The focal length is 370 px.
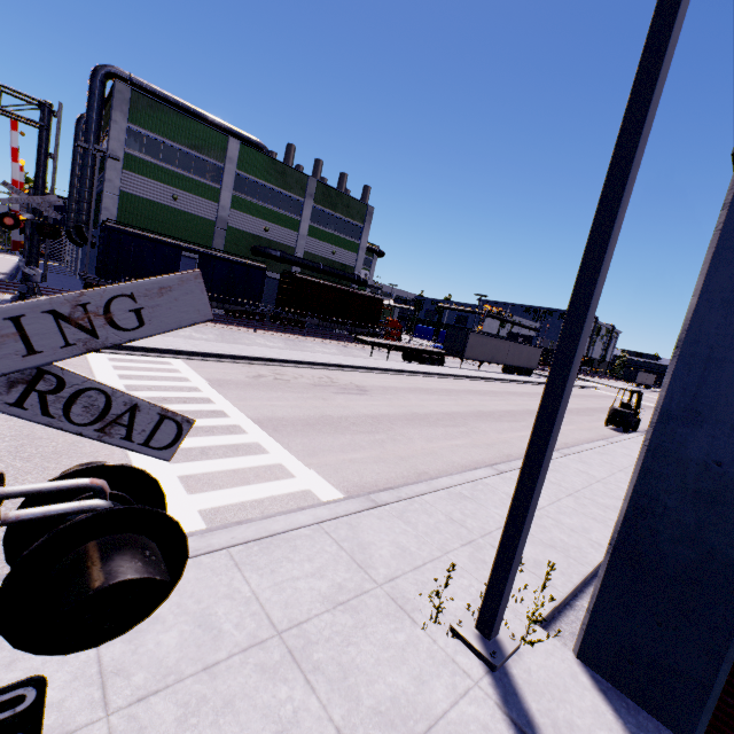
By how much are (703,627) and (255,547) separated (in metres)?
4.27

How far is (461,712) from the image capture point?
291 cm

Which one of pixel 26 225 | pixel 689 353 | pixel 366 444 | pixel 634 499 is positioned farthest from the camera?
pixel 26 225

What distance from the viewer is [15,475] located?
16.5 ft

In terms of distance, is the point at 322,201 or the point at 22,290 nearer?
the point at 22,290

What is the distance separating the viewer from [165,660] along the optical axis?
282 cm

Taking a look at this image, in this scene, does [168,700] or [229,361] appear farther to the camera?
[229,361]

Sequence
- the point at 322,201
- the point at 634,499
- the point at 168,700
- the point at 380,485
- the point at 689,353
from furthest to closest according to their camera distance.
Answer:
the point at 322,201, the point at 380,485, the point at 634,499, the point at 689,353, the point at 168,700

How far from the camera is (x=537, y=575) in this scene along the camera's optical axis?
4926mm

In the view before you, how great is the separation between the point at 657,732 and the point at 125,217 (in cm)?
3543

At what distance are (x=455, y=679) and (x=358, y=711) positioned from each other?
0.95 m

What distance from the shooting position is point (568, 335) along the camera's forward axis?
10.5 feet

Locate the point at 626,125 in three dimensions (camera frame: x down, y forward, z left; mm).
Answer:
(-1966, 2988, -2115)

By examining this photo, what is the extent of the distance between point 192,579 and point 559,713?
3.48 m

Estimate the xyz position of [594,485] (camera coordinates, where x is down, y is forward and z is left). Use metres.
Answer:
(2.93, 9.07, -5.63)

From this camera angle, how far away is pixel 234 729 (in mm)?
2475

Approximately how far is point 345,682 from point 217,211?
35.4 meters

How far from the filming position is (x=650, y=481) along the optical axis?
3352mm

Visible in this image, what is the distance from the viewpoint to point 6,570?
141 inches

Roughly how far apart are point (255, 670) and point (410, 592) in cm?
182

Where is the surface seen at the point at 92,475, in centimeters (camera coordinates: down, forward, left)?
(34, 117, 87)

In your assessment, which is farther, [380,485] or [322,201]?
[322,201]

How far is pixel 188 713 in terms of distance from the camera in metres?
2.51
